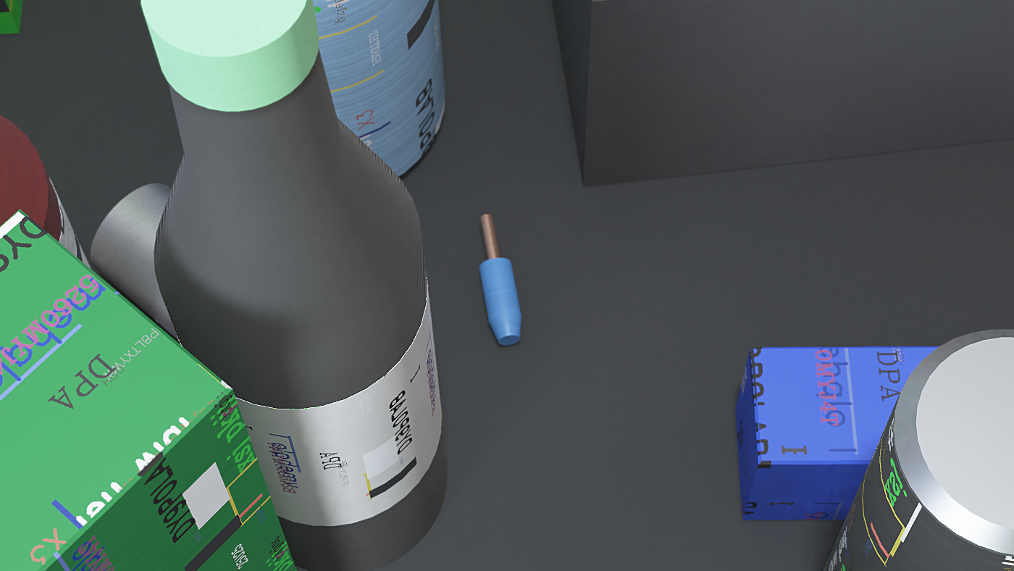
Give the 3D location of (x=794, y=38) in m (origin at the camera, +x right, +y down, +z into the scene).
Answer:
(0.082, -0.070, 0.511)

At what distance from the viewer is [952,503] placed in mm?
375

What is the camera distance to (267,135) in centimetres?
33.7

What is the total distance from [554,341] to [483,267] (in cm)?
3.1

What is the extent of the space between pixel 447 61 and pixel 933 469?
0.265 meters

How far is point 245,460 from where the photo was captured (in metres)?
0.388

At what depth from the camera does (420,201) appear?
1.861ft

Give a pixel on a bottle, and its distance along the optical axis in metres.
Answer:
(300, 282), 0.372 metres

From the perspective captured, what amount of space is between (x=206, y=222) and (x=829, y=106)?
243 mm

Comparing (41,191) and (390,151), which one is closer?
(41,191)

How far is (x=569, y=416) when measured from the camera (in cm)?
53.2

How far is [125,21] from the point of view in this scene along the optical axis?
0.602 metres

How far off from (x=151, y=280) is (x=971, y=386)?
24.6 centimetres

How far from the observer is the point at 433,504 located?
0.505 meters

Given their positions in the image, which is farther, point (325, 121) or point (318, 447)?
point (318, 447)

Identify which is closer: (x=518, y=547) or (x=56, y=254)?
(x=56, y=254)

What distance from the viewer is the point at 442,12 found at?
23.69 inches

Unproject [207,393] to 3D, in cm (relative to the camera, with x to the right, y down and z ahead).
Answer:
(-6.0, 2.2, 36.0)
